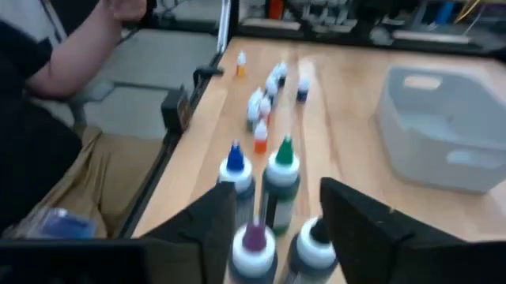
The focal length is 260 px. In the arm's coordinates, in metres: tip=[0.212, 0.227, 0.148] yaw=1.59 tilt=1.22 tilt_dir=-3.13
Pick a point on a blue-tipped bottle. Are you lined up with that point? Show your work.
Blue-tipped bottle: pixel (236, 170)
Going straight down, the gripper lands at: (269, 261)
Offset right in the image ≈ -0.024 m
Offset up in the image ≈ 0.069 m
Image right, in the arm's axes = (cos(yaw), sin(yaw)) = (cos(1.59), sin(1.59)) = (-0.019, 1.000)
Image up, in the arm's axes = (-sin(yaw), cos(yaw)) = (-1.000, -0.019)
Move = offset right * image right + offset up * image up = -0.024 * (-0.019, 1.000) + 0.069 * (-1.000, -0.019) = (-0.069, -0.025) m
Target = tip + move = (0.212, 0.227) + (-0.069, -0.025) = (0.143, 0.202) m
Distance to move = sqrt((-0.069)^2 + (-0.025)^2) = 0.073 m
Lined up (within 0.02 m)? 0.073 >= 0.02, so no
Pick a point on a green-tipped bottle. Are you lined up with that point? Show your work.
Green-tipped bottle: pixel (281, 177)
Going straight down, the gripper lands at: (269, 261)
Offset right in the image ≈ 0.013 m
Offset up in the image ≈ 0.072 m
Image right, in the arm's axes = (cos(yaw), sin(yaw)) = (cos(1.59), sin(1.59)) = (-0.019, 1.000)
Image up, in the arm's axes = (-sin(yaw), cos(yaw)) = (-1.000, -0.019)
Move = offset right * image right + offset up * image up = 0.013 * (-0.019, 1.000) + 0.072 * (-1.000, -0.019) = (-0.072, 0.012) m
Target = tip + move = (0.212, 0.227) + (-0.072, 0.012) = (0.140, 0.239) m
Distance to move = sqrt((-0.072)^2 + 0.012^2) = 0.073 m
Lined up (within 0.02 m)? 0.073 >= 0.02, so no
